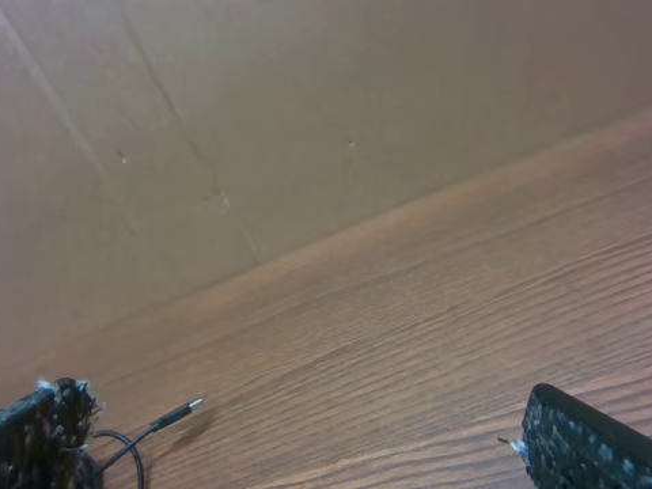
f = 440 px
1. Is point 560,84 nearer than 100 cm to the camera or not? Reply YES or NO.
YES.
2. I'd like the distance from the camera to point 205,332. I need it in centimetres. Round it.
55 cm.
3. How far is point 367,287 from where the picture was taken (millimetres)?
485 mm.
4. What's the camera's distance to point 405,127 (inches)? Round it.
23 in.
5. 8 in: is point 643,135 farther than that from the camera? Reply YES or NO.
YES.
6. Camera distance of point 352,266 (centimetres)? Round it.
54 cm.
